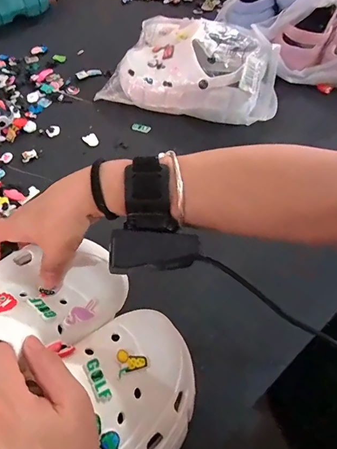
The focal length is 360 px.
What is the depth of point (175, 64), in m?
0.614
